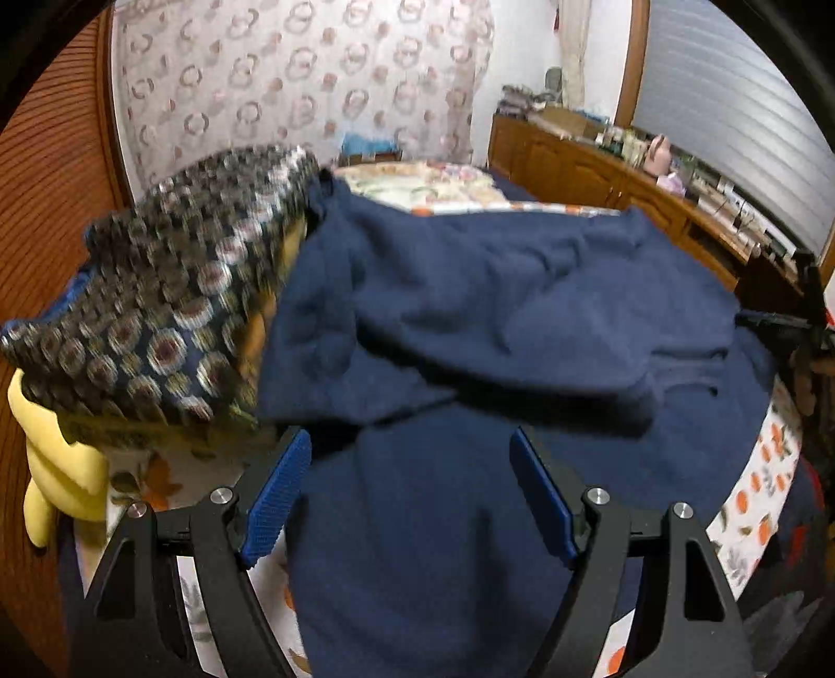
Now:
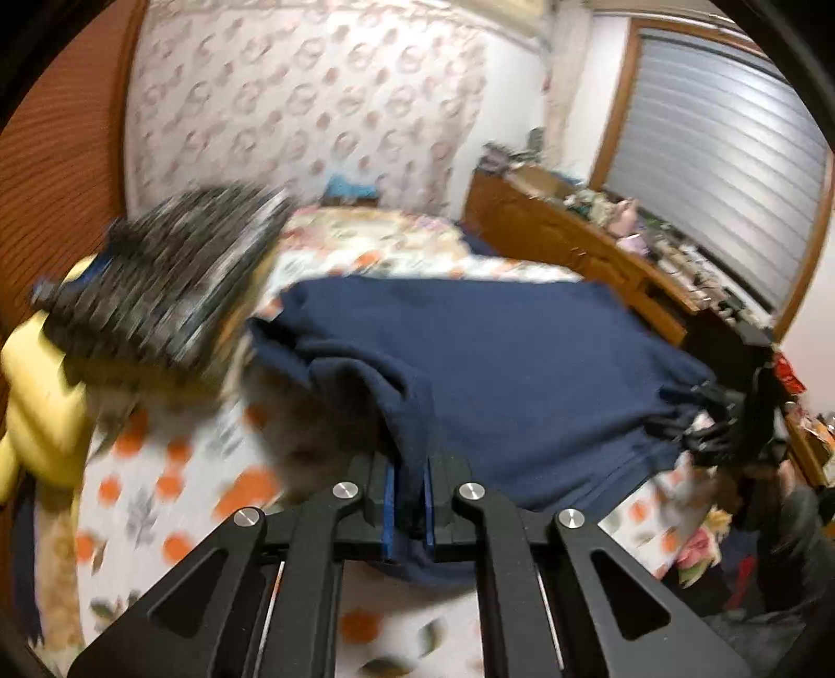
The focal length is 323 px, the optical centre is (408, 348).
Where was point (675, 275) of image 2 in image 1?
[715, 216]
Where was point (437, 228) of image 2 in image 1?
[467, 176]
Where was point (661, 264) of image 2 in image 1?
[701, 204]
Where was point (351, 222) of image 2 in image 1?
[376, 178]
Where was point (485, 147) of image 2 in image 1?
[503, 90]
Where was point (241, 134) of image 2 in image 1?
[243, 108]
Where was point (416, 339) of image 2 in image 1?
[495, 316]
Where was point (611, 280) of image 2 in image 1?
[656, 222]
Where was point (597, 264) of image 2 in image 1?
[637, 205]
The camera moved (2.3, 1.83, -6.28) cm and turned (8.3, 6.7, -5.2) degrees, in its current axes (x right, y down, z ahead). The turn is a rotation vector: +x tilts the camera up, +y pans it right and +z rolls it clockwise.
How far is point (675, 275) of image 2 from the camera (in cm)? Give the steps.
In image 1: (715, 216)
Lens distortion: too large to triangulate
Estimated depth ≈ 112.2 cm
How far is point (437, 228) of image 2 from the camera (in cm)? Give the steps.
In image 1: (467, 176)
Lens distortion: too large to triangulate
Estimated depth ≈ 129.7 cm
